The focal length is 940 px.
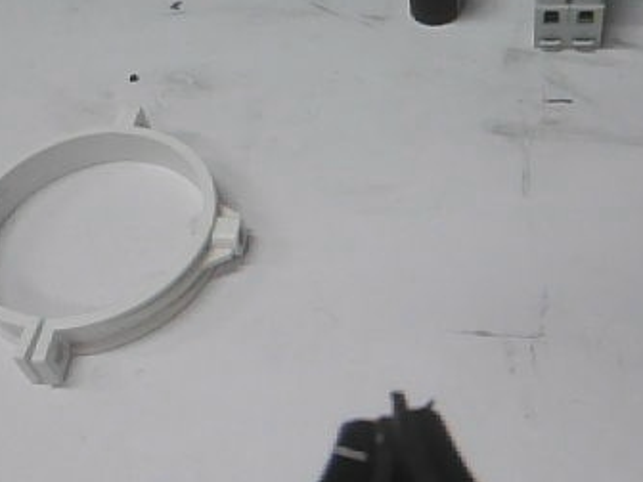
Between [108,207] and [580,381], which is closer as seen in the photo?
[580,381]

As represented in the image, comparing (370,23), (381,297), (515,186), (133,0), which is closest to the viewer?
(381,297)

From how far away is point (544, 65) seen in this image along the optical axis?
1.648 ft

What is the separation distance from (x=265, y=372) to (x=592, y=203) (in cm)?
17.2

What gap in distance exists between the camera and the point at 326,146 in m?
0.486

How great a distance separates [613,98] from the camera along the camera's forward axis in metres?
0.480

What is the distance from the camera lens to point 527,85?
1.623ft

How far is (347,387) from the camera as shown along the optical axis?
1.296 feet

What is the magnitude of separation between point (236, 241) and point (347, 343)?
72 mm

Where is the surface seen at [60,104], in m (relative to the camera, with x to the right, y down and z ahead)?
(-0.144, -0.076, 0.532)

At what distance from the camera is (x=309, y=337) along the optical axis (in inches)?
16.26

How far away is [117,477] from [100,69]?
25.5 centimetres

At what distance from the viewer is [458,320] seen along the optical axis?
1.336 ft

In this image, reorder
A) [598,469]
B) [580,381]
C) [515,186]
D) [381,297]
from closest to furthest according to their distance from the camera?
1. [598,469]
2. [580,381]
3. [381,297]
4. [515,186]

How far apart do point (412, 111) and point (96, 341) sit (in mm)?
198

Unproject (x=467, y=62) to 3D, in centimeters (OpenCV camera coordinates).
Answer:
(8.0, -9.8, 51.2)

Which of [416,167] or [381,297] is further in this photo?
[416,167]

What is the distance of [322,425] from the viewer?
0.385 m

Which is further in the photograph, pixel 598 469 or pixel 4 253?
pixel 4 253

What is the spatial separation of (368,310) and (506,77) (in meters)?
0.165

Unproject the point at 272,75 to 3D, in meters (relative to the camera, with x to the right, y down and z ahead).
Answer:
(-0.027, -0.092, 0.525)

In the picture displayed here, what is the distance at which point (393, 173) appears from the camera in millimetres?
468

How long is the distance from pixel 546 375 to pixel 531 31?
22.2cm
